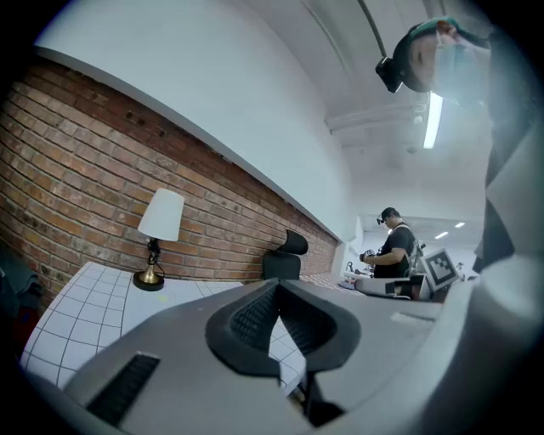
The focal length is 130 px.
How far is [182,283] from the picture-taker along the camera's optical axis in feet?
1.62

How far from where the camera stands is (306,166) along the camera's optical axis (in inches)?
43.07

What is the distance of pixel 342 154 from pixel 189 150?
249.7 cm

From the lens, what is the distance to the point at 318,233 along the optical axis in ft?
5.70

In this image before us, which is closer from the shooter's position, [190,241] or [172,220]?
[172,220]

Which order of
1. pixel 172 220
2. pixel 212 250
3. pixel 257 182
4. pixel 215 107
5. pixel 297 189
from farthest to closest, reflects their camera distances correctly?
pixel 297 189, pixel 257 182, pixel 212 250, pixel 215 107, pixel 172 220

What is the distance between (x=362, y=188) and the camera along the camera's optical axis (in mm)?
2724

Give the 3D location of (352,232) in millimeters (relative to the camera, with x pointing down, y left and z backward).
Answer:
(333, -1746, -2574)

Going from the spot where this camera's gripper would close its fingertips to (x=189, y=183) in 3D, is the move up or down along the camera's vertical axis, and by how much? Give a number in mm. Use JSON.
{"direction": "up", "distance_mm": 224}

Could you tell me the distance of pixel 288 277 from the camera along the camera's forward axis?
982mm

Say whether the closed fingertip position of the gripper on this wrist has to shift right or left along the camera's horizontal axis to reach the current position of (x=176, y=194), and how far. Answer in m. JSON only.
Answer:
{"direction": "left", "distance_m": 0.364}

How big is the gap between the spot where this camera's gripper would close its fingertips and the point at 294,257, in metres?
1.08

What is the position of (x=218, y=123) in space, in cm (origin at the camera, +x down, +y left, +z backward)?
(-43.7, 25.3, -49.2)

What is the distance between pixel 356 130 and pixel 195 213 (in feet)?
8.54

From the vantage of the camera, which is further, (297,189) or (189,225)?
(297,189)

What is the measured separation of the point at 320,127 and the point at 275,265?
1.60 metres

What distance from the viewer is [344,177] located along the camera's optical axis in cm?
224.9

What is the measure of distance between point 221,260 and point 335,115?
2321mm

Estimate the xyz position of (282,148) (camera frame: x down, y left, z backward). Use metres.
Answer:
(-0.487, -0.065, -0.838)

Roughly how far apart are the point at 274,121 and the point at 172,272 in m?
1.07

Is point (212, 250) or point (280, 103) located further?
point (280, 103)

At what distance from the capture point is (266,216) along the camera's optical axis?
0.97 meters

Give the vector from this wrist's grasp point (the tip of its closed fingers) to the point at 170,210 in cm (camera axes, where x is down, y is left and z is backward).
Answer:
(-7.9, 37.9, -28.0)

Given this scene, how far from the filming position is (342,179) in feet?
6.88

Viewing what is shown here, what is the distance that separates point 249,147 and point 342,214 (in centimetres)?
210.7

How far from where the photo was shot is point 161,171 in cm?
45.4

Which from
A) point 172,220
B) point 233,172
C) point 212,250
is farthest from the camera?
point 233,172
